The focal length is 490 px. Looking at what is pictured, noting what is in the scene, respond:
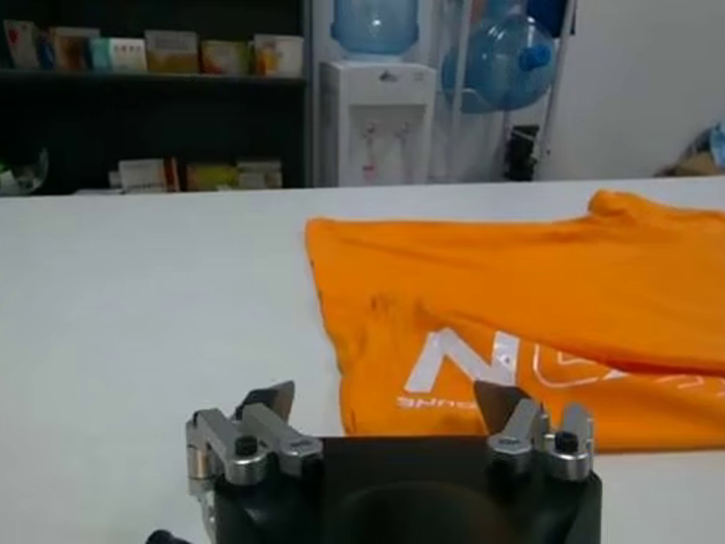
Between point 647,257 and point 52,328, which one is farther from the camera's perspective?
point 647,257

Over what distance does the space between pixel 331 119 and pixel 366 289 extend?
1.222 meters

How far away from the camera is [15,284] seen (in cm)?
37.1

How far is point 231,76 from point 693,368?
54.92 inches

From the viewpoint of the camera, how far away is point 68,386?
0.890 ft

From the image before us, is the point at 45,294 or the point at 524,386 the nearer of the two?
the point at 524,386

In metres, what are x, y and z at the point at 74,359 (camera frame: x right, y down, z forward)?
(-0.174, 0.053, 0.293)

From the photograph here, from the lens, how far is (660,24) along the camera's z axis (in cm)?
191.8

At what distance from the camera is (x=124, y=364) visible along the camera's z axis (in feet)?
0.950

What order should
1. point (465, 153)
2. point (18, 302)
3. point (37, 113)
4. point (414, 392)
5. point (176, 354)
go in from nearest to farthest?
point (414, 392)
point (176, 354)
point (18, 302)
point (37, 113)
point (465, 153)

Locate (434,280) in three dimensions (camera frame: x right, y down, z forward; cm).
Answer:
(5.9, 0.7, 39.3)

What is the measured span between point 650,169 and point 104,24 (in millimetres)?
2252

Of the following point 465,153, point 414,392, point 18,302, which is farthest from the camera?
point 465,153

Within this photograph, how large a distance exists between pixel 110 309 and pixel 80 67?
4.704 feet

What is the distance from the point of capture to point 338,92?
137.1 cm

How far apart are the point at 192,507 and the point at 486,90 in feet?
4.918

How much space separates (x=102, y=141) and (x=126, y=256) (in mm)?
1403

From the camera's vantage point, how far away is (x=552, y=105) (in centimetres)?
157.4

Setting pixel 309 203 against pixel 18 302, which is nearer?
pixel 18 302

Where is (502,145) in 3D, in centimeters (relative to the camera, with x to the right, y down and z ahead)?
(57.0, -51.2, 196.6)

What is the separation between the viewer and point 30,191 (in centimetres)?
145.9

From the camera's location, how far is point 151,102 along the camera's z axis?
1.576 m

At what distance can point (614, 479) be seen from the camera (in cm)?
22.2
